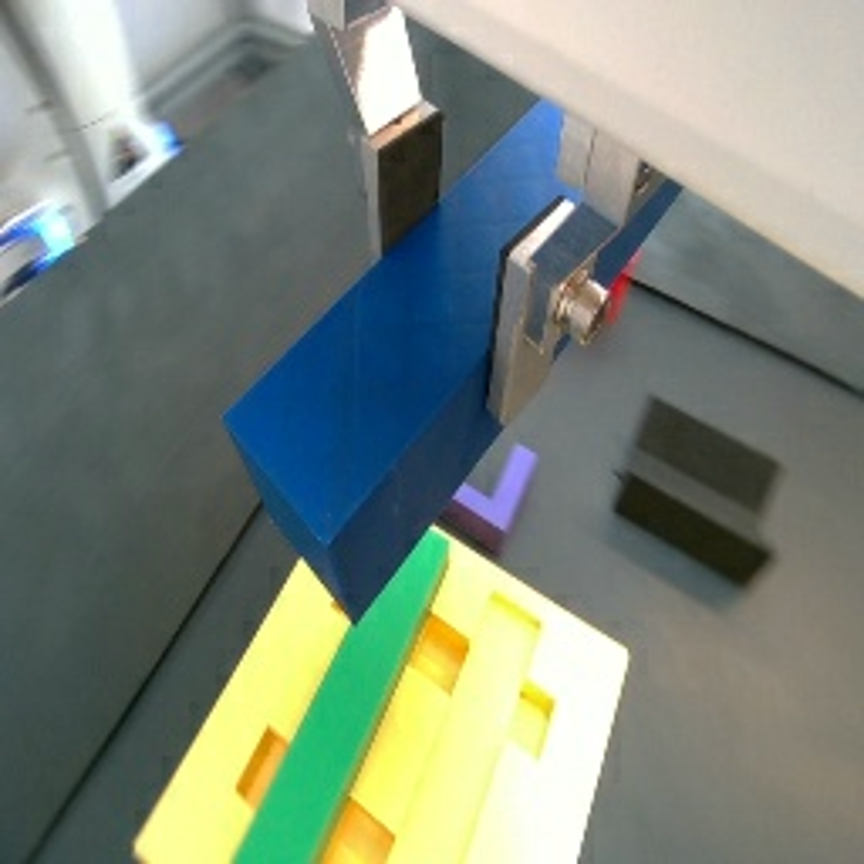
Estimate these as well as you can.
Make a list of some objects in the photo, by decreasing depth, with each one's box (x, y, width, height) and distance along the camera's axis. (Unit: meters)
1. black block: [614, 398, 166, 182]; 0.480 m
2. purple plastic piece: [442, 446, 95, 108]; 0.435 m
3. yellow board: [135, 537, 493, 327]; 0.343 m
4. green bar: [236, 533, 213, 331]; 0.289 m

